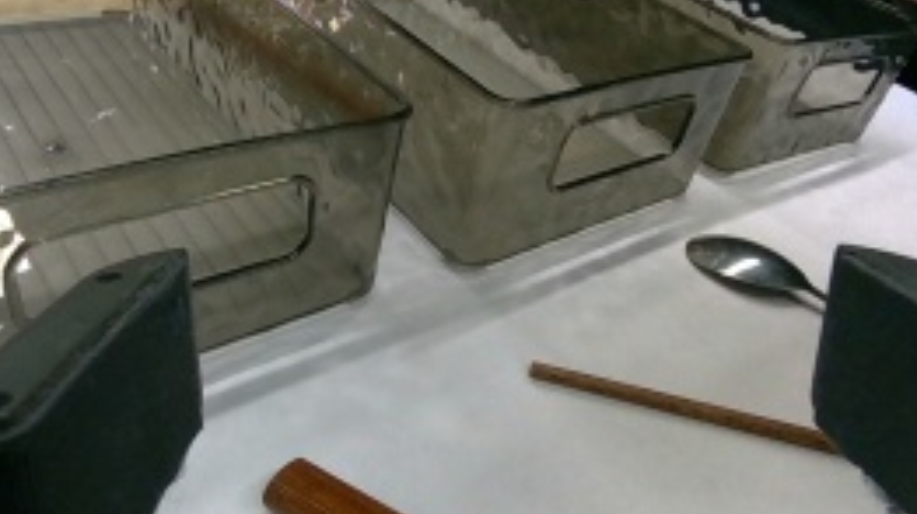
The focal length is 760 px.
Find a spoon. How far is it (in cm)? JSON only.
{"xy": [754, 267], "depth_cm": 33.3}
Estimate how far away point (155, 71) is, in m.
0.375
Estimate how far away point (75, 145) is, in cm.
31.5
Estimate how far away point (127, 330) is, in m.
0.076
